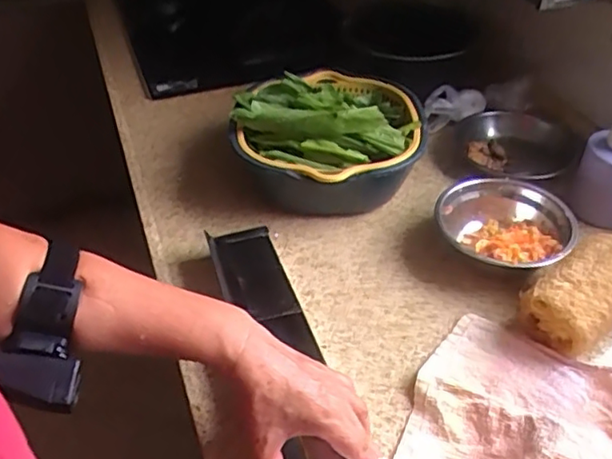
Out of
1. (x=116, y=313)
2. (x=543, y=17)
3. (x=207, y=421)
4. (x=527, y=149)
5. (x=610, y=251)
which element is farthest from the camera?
(x=527, y=149)

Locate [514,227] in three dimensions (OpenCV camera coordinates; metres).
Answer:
(0.239, -0.002, 0.698)

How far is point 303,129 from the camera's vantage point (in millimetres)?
719

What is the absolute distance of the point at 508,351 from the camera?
597 mm

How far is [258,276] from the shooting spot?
64.5cm

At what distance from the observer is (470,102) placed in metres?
0.892

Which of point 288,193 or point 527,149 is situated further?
point 527,149

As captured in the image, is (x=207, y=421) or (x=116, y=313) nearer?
(x=116, y=313)

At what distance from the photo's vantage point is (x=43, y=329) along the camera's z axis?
41.2cm

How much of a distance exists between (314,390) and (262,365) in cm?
4.4

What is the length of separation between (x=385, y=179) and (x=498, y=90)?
34.7 centimetres

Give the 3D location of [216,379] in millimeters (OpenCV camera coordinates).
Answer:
(-83, 139, 571)

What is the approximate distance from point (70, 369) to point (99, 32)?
905 millimetres

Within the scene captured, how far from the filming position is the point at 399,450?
20.33 inches

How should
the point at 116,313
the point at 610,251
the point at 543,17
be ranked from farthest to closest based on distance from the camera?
the point at 543,17 → the point at 610,251 → the point at 116,313

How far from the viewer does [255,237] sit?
69.2 cm

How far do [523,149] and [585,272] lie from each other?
311mm

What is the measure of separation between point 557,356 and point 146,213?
49.1 cm

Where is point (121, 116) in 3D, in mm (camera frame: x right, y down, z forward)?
(-281, -172, 937)

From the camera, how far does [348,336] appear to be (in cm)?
61.5

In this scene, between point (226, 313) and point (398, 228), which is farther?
point (398, 228)

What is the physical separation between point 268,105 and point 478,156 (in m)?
0.297

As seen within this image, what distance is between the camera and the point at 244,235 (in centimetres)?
69.6
